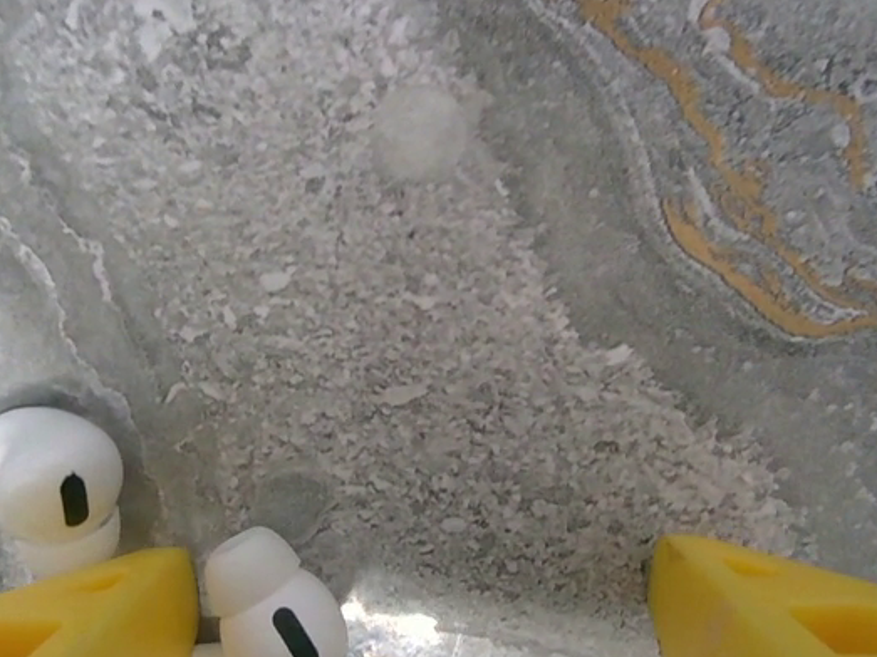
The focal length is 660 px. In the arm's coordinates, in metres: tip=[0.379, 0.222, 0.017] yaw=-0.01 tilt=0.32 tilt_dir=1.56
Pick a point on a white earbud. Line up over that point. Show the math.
White earbud: at (52, 463)
Spot straight below the gripper: (422, 572)
Error right in the picture ≈ -0.043 m
Error up in the picture ≈ 0.022 m
Picture right, in the arm's axes = (cos(yaw), sin(yaw)) = (cos(-0.01), sin(-0.01)) = (1.000, -0.010)
Picture up, in the arm's axes = (-sin(yaw), cos(yaw)) = (0.010, 1.000)
Move = error right × picture right + error up × picture up = -0.043 × (1.000, -0.010) + 0.022 × (0.010, 1.000) = (-0.043, 0.022) m
Target = tip + move = (0.379, 0.222) + (-0.043, 0.022) = (0.336, 0.244) m
Length of the move = √((-0.043)² + 0.022²) = 0.048 m
Lined up before moving (within 0.02 m)? 0.048 ≥ 0.02, so no
